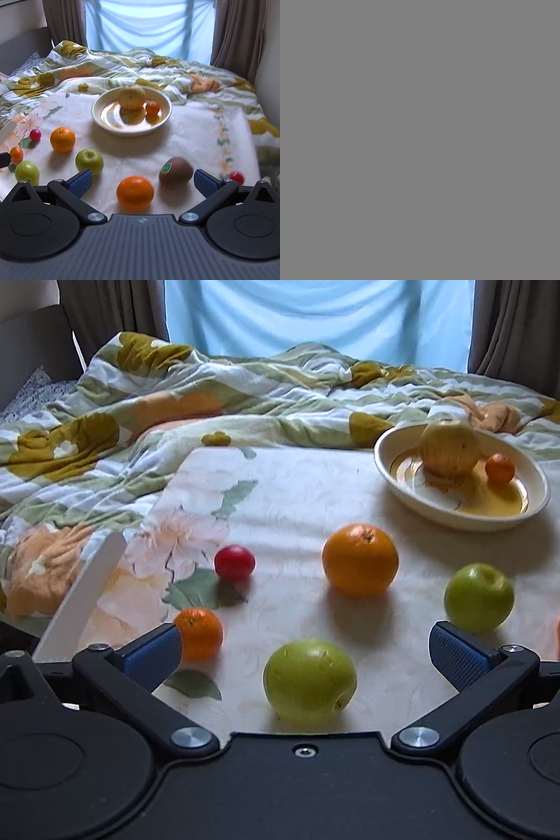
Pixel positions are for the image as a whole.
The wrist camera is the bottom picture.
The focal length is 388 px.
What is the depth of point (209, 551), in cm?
32.6
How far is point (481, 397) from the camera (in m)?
1.04
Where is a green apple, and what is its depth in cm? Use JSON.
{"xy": [309, 680], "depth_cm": 19.2}
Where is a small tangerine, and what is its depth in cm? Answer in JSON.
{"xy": [199, 633], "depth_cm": 23.5}
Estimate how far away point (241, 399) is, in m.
0.92
